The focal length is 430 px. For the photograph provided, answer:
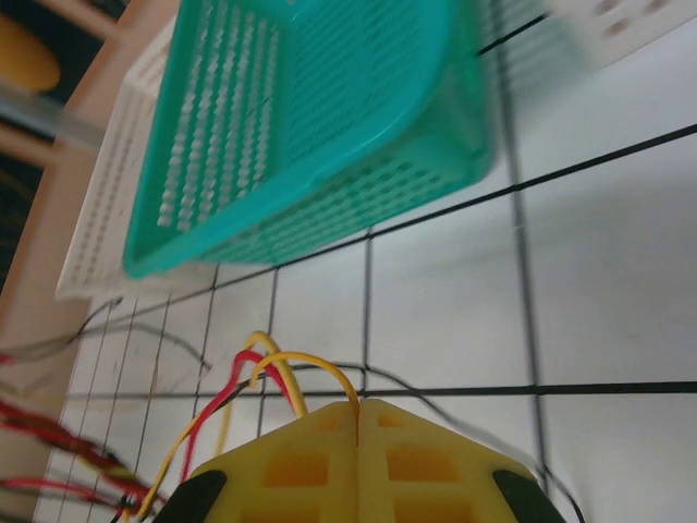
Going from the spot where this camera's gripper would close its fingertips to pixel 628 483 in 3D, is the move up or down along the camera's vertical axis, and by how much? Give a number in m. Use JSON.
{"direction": "down", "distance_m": 0.044}

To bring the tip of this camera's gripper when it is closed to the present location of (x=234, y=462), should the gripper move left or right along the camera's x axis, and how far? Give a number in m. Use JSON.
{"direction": "left", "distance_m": 0.020}

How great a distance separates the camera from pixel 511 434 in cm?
18.8

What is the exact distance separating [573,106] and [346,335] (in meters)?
0.18

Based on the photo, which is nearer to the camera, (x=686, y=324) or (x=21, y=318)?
(x=686, y=324)

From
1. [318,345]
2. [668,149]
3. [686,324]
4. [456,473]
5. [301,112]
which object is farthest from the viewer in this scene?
[301,112]

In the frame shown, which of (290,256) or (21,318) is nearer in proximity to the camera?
(290,256)

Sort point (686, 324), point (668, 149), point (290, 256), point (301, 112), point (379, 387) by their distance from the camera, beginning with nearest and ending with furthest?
point (686, 324), point (668, 149), point (379, 387), point (290, 256), point (301, 112)

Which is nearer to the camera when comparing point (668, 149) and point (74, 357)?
point (668, 149)

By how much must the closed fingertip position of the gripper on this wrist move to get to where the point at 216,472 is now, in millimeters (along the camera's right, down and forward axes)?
(-22, -4, -29)

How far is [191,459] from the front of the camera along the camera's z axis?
359 millimetres

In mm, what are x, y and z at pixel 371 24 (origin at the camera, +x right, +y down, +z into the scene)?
(19, -197, 349)

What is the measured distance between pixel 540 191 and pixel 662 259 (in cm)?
6.2

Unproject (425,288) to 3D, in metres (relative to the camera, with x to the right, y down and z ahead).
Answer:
(0.043, 0.012, 0.242)

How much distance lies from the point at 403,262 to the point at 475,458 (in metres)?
0.20

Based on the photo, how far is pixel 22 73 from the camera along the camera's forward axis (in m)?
0.71

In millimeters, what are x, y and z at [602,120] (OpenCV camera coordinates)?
(118, -68, 198)

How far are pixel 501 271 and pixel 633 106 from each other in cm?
9.3

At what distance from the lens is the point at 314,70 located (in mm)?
392

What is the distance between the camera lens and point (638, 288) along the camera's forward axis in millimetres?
169

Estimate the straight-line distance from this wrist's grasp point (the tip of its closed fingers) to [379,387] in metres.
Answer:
0.16

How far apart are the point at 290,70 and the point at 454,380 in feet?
1.13

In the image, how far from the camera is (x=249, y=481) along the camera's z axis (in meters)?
0.06

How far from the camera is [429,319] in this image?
23.4cm

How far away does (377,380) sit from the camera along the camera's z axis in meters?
0.25

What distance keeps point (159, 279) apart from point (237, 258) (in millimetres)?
121

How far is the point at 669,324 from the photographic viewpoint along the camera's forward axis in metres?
0.16
